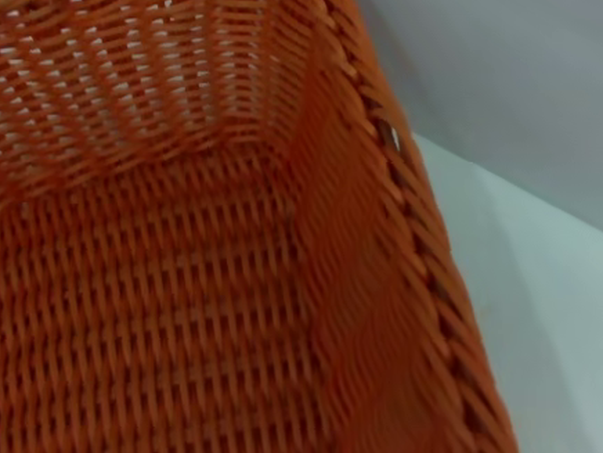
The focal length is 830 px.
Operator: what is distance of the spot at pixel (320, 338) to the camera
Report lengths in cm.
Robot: 30.3 cm
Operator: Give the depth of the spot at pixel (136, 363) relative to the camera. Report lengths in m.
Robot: 0.313 m
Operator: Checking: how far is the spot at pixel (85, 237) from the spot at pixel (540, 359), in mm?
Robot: 186 mm
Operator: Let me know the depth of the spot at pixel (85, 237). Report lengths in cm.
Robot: 34.7 cm
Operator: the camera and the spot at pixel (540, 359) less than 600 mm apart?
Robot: yes
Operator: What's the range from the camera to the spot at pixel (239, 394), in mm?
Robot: 301 mm
